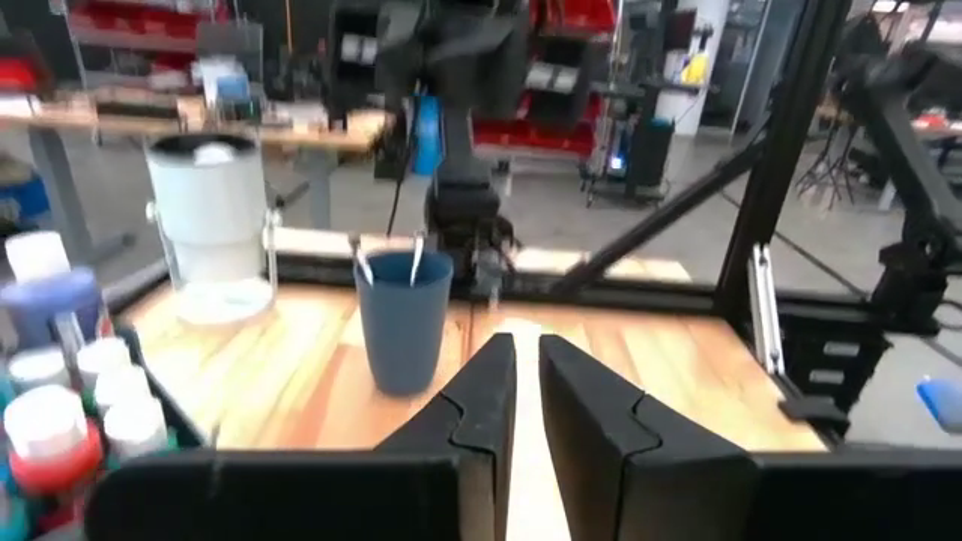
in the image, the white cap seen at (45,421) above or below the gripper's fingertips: below
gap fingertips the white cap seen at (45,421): 25.4 cm
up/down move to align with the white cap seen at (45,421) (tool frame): 8.8 cm down
